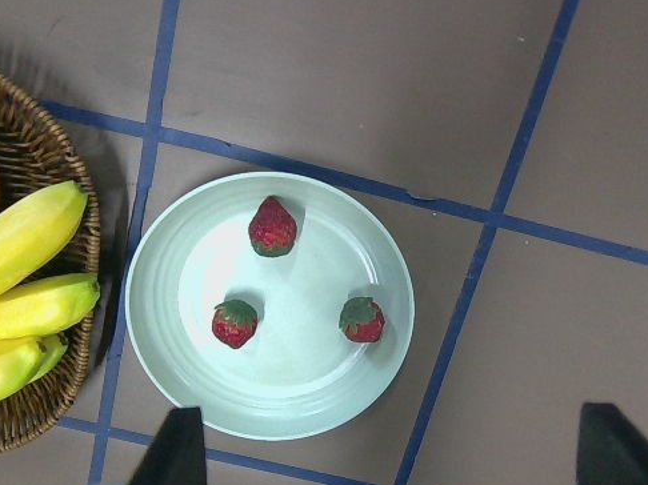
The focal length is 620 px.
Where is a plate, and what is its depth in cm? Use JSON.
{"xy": [298, 381], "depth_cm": 46.1}
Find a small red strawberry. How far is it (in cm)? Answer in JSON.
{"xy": [274, 225], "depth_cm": 39.9}
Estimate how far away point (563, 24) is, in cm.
39.3
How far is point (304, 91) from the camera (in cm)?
40.5
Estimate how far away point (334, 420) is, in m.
0.46
